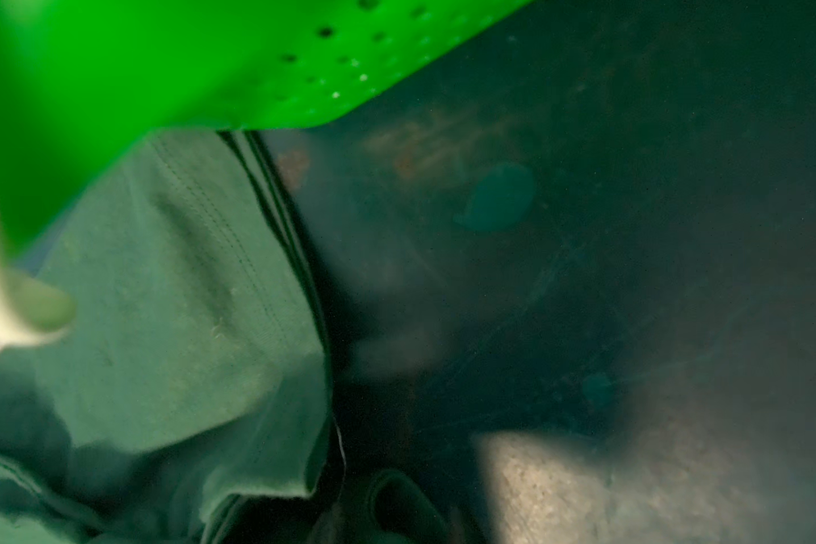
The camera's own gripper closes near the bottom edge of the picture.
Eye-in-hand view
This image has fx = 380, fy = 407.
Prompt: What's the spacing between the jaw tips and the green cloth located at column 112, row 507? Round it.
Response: About 15 centimeters

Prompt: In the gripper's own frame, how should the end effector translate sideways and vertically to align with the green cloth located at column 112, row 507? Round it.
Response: Left: 12 centimeters; down: 6 centimeters

